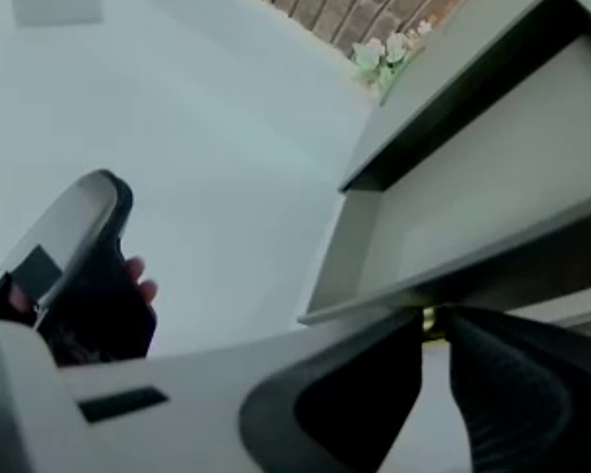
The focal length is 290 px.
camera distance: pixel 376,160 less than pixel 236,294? yes
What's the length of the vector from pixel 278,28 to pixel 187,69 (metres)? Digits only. 0.226
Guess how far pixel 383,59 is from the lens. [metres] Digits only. 0.468
